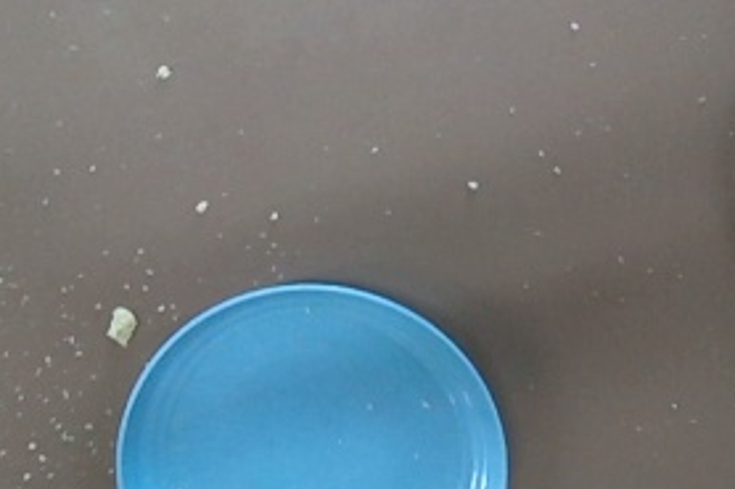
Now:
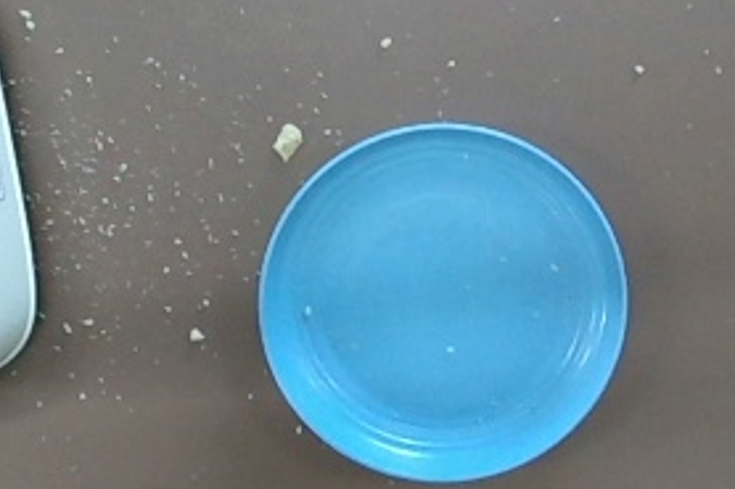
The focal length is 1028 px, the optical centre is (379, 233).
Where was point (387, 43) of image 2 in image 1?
[203, 207]
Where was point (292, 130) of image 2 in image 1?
[123, 314]
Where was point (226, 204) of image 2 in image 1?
[73, 400]
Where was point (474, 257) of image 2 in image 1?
[339, 410]
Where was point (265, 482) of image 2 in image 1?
out of view
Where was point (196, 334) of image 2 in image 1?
out of view
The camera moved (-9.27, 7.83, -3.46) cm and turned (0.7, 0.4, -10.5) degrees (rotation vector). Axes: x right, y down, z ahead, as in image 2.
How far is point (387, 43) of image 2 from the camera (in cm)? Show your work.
Match in image 1: (203, 207)
Lens distortion: small
With the camera's turn undone = (203, 207) rotated by (-0.7, -0.4, 10.5) degrees = (202, 187)
Parallax in x = 202 - 387 = -185 px
Pixels from centre = 202 - 379 = -177 px
Depth = (focal length * move right - pixels from centre * move ahead) / parallax = (1028 * (-9.27) - (-177) * (-3.46)) / (-185) = (-9529.56 - 612.42) / (-185) = -10141.98 / (-185) = 54.8 cm
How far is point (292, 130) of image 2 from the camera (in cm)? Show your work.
Match in image 1: (123, 314)
Lens distortion: small
With the camera's turn undone = (123, 314) rotated by (-0.7, -0.4, 10.5) degrees = (104, 278)
Parallax in x = 104 - 292 = -188 px
Pixels from centre = 104 - 379 = -275 px
Depth = (focal length * move right - pixels from centre * move ahead) / parallax = (1028 * (-9.27) - (-275) * (-3.46)) / (-188) = (-9529.56 - 951.5) / (-188) = -10481.06 / (-188) = 55.8 cm
